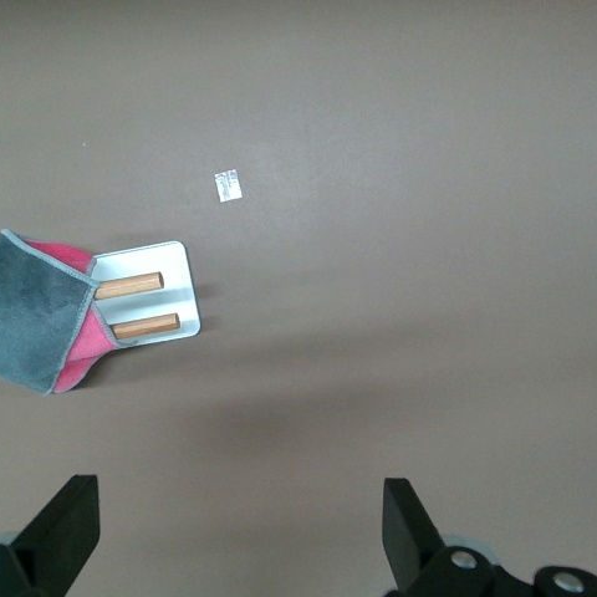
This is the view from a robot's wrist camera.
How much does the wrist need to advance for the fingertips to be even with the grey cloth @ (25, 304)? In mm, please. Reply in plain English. Along the tool axis, the grey cloth @ (25, 304) sits beyond the tool tip by 249 mm.
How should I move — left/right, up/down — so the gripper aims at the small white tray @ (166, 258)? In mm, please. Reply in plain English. The end effector points straight at the small white tray @ (166, 258) after shifting 108 mm left and 80 mm up.
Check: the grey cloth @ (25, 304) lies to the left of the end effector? Yes.
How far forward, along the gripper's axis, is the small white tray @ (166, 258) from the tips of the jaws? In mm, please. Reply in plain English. The approach depth from the fingertips to the small white tray @ (166, 258) is about 371 mm.
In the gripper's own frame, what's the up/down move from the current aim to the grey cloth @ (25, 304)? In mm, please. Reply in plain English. According to the wrist camera, the grey cloth @ (25, 304) sits relative to the claw's center line at 40 mm up.
